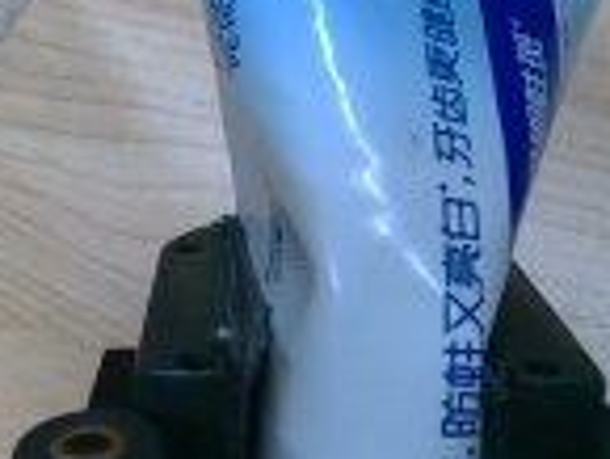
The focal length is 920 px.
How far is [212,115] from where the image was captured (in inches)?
6.75

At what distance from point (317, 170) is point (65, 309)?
104 mm

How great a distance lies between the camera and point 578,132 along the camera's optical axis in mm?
166

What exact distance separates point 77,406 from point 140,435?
8.6 centimetres

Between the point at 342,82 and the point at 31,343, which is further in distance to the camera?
the point at 31,343

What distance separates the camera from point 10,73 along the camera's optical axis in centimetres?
17.9

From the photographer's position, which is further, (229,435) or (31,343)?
(31,343)

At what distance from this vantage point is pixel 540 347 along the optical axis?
7.9 cm

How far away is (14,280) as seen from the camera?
0.533 ft

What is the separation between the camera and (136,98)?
174mm

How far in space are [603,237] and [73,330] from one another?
93 millimetres

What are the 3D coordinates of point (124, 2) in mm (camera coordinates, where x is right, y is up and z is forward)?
(-36, 45, 183)

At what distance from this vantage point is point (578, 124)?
166 millimetres

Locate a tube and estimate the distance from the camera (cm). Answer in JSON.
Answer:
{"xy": [376, 149], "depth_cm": 6.6}

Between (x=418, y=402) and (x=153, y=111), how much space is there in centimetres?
11.8

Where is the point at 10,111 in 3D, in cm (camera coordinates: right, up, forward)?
(-5.7, 2.3, 17.5)

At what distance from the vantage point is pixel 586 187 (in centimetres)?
16.2
